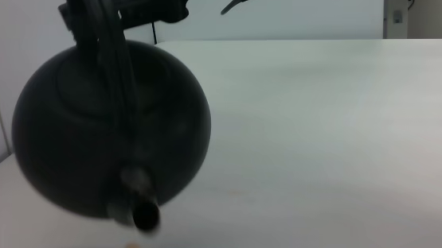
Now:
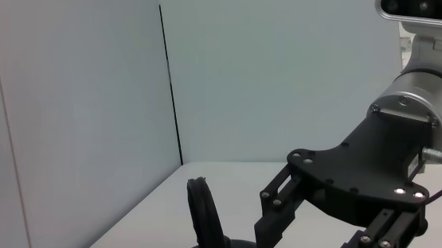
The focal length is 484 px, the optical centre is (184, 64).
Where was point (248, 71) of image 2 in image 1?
out of view
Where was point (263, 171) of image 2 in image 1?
[236, 48]
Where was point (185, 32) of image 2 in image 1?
out of view
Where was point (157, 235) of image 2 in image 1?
hidden
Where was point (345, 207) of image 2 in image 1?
moved
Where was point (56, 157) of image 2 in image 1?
[21, 26]
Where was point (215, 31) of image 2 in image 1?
out of view
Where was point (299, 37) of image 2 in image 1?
out of view
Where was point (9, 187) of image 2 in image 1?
out of view
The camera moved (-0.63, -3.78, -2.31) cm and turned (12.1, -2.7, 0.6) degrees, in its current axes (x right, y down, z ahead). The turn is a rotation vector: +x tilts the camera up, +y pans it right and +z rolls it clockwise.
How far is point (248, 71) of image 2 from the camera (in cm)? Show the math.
In image 1: out of view, so can't triangulate
Depth ≈ 88.1 cm
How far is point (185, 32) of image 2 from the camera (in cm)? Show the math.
In image 1: out of view, so can't triangulate
Depth ≈ 91.8 cm
